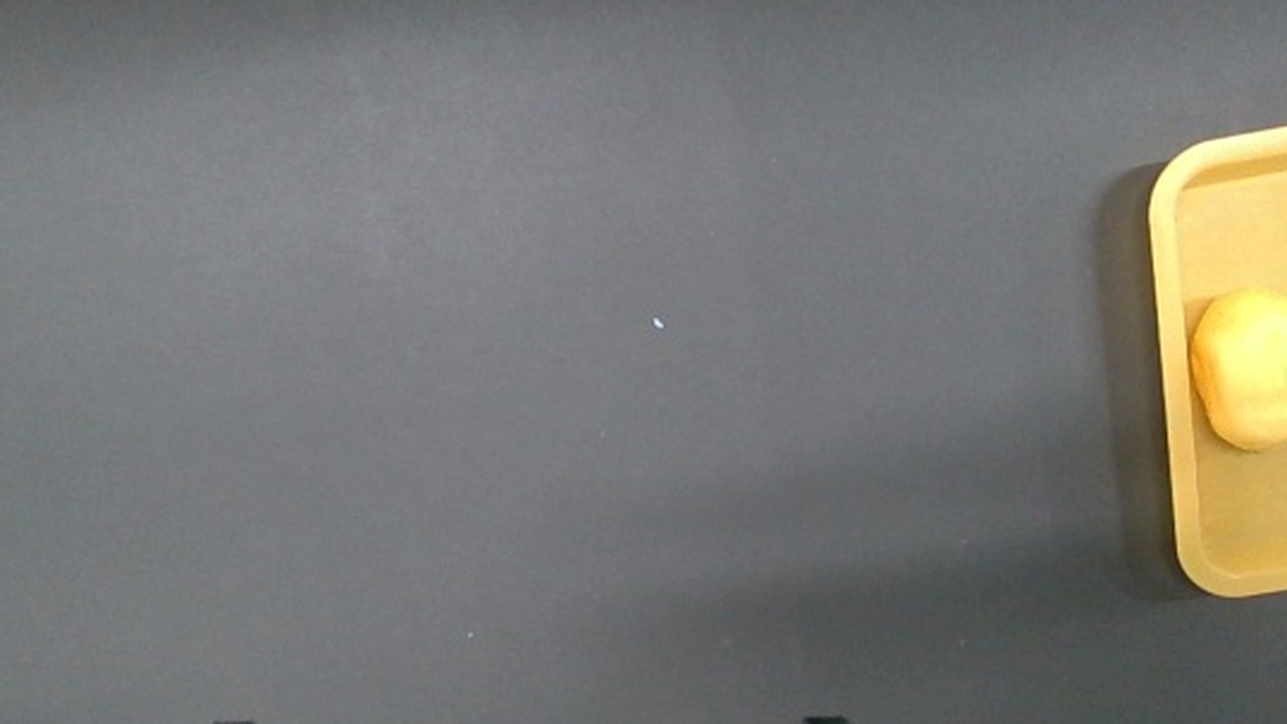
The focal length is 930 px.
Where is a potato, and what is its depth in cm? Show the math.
Position in the image: (1249, 347)
Edges: (1225, 294), (1284, 441)
Size in pixels = √((1284 - 1225)² + (441 - 294)²) = 158 px
Physical size ≈ 8.7 cm
Depth = focal length × physical size / size in pixels = 930 × 8.7 / 158 = 51.2 cm
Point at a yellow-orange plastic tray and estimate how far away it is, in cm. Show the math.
Position in the image: (1249, 206)
Edges: (1249, 135), (1249, 593)
Size in pixels = 593 - 135 = 458 px
Physical size ≈ 26.3 cm
Depth = focal length × physical size / size in pixels = 930 × 26.3 / 458 = 53.4 cm
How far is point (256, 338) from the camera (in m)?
0.555
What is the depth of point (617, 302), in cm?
54.7
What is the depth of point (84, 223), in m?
0.546
